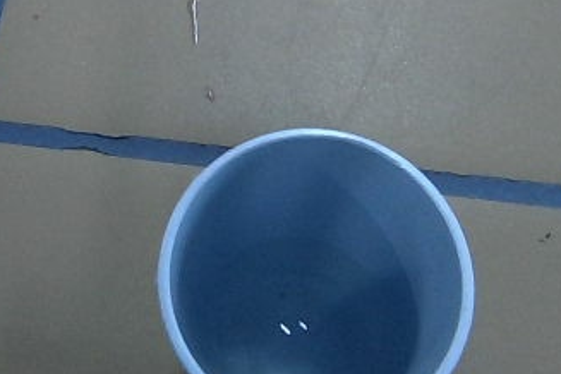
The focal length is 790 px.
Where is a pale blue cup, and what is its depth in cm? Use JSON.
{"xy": [316, 278], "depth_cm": 28.7}
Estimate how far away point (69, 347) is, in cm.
29.3
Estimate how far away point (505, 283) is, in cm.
29.6
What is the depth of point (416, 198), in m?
0.214
